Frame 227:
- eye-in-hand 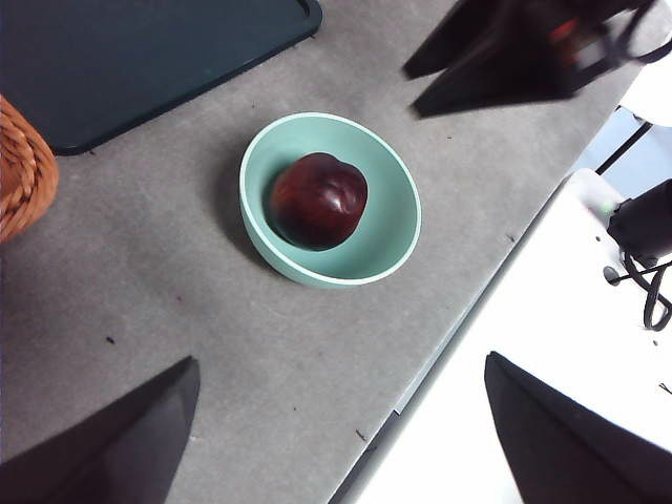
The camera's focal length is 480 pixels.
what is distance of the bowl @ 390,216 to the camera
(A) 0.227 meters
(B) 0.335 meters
B
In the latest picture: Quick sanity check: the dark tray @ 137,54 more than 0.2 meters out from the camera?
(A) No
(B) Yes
B
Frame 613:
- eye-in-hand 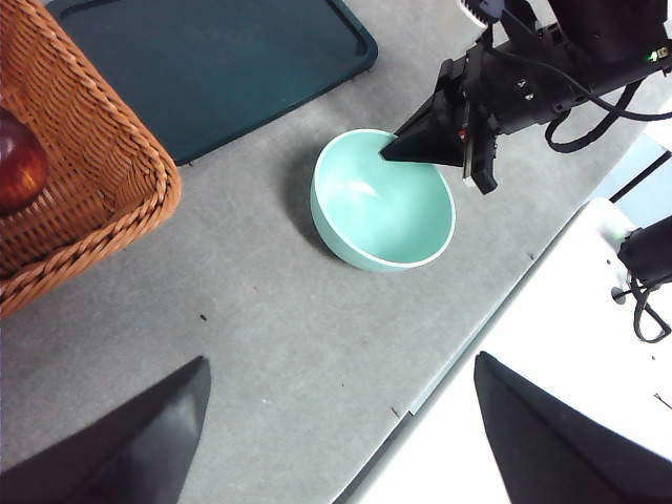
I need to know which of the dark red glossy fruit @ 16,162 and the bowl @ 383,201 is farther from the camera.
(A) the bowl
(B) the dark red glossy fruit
A
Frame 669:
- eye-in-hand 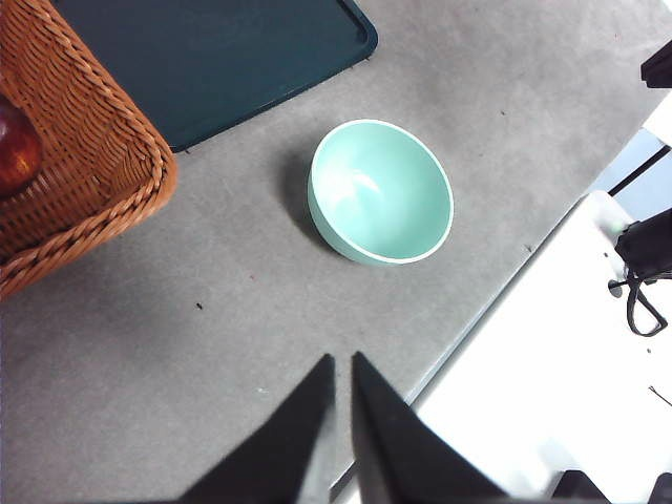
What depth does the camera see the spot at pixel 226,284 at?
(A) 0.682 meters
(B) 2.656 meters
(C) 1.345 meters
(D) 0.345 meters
D
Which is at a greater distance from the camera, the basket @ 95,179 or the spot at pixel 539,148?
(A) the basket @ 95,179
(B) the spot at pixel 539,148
B
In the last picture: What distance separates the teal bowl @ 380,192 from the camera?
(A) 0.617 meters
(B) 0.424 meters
B
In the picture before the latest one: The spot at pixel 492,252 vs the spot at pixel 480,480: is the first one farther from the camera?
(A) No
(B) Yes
B
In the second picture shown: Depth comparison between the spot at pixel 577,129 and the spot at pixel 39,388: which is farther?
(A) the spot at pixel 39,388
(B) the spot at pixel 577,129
B
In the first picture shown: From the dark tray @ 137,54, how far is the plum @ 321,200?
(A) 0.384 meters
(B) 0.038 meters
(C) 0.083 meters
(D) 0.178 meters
D
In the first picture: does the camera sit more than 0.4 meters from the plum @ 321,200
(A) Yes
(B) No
B
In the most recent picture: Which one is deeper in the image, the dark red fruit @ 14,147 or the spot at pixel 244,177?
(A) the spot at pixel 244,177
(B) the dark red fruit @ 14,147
A
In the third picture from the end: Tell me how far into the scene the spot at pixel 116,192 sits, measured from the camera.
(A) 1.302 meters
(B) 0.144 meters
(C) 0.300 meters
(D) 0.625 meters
C
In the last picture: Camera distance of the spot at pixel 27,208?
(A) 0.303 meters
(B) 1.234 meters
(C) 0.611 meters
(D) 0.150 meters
A
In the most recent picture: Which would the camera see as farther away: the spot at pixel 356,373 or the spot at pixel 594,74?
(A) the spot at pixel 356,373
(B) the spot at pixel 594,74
B
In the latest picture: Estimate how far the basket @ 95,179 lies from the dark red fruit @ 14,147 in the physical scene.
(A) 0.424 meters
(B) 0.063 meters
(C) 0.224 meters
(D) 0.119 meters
B
